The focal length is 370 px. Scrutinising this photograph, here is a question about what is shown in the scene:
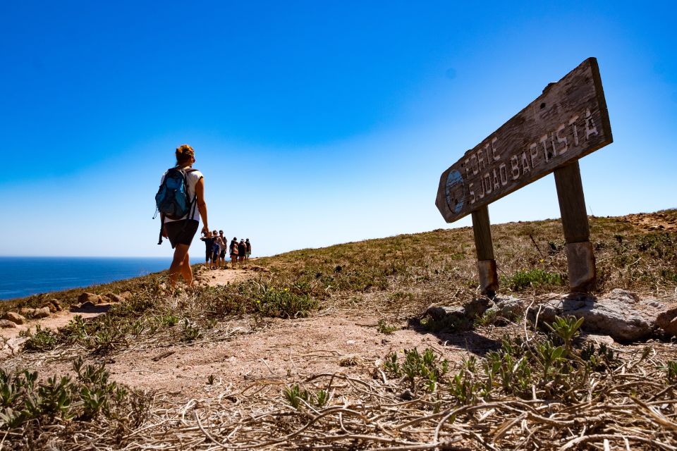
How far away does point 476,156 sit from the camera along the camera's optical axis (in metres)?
4.90

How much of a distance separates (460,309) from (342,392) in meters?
2.45

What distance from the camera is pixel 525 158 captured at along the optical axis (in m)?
3.99

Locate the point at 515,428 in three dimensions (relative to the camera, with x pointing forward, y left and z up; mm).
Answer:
(1626, -772, -883)

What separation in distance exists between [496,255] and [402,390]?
24.0ft

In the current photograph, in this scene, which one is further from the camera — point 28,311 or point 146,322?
point 28,311

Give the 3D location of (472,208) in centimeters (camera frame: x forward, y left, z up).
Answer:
(502, -181, 22)

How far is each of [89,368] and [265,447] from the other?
4.71 ft

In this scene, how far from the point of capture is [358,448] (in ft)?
5.09

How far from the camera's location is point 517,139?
4.10 metres

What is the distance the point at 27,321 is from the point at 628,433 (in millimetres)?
7529

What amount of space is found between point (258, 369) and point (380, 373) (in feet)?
3.02

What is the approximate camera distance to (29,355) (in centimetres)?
369

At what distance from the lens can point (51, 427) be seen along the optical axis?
5.79 ft

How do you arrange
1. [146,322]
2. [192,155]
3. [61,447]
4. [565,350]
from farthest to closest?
[192,155], [146,322], [565,350], [61,447]

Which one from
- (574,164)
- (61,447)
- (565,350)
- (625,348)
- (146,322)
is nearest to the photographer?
(61,447)

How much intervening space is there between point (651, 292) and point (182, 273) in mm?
6303

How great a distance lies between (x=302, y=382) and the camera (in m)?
2.12

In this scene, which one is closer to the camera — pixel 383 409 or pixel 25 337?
pixel 383 409

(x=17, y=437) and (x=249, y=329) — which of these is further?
(x=249, y=329)

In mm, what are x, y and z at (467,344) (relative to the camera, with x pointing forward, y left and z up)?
(3150, -1086, -1002)

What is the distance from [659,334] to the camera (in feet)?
9.53

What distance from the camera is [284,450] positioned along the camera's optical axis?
5.16 feet
